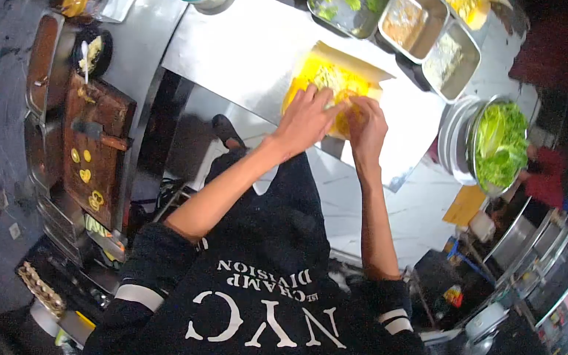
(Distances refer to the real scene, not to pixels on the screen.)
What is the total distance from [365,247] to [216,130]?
3.952 feet

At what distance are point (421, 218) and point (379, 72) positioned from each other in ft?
5.274

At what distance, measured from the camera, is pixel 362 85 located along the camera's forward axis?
43.2 cm

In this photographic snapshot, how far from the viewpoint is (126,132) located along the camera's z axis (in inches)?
19.09

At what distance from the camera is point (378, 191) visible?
0.398 metres

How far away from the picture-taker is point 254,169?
370 millimetres

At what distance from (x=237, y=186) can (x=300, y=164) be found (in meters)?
0.496

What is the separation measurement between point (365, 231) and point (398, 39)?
16.62 inches

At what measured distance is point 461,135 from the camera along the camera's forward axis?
47.8cm

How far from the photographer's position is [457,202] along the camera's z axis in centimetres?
164.0

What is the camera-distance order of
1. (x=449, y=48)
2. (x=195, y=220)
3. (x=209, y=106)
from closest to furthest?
(x=195, y=220), (x=449, y=48), (x=209, y=106)

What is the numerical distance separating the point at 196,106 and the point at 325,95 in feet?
3.084

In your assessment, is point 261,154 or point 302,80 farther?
point 302,80

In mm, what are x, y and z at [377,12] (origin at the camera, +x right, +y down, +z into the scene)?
(203, -353, 359)

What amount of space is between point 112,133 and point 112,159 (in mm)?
103

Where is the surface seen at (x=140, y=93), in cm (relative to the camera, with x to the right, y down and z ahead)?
(-36.8, -20.5, 46.2)

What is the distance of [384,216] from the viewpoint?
0.389m

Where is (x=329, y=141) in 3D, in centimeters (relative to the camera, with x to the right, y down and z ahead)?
(10.5, -8.4, 51.6)

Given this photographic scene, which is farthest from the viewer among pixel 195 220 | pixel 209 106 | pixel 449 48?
pixel 209 106

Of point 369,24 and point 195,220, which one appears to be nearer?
point 195,220

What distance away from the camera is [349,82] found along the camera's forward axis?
16.78 inches

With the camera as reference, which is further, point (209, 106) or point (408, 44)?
point (209, 106)

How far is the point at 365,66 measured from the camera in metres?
0.421
